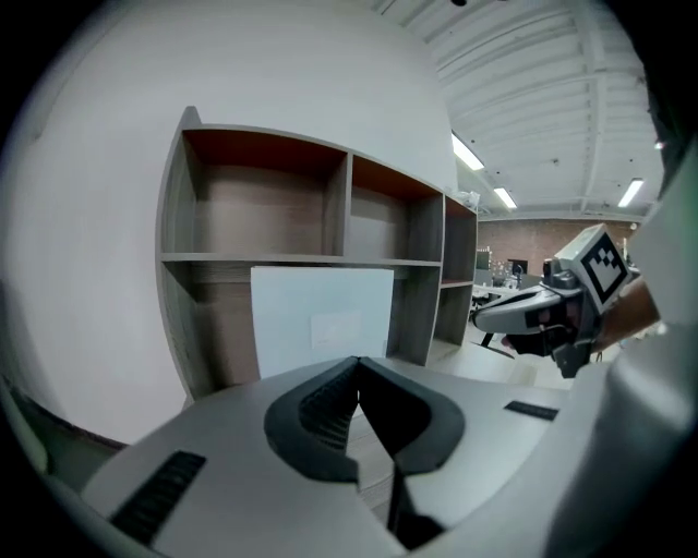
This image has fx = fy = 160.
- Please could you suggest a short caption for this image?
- Gripper facing a mostly empty shelving unit
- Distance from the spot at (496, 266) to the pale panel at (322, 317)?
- About 317.4 cm.
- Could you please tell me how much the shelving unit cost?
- I'm sorry, but the price of the shelving unit can't be determined from the photo.
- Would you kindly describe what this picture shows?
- A wide-angle view from a gripper with dark fingers faces a wooden-looking shelving unit against a white wall, with a pale rectangular panel in front of it, while another device bearing a black-and-white marker is on the right and a brick wall and ceiling lights are in the background.
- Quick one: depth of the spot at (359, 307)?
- About 28.0 cm.
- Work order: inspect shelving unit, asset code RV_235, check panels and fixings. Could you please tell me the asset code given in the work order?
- The asset code given in the work order is RV_235.
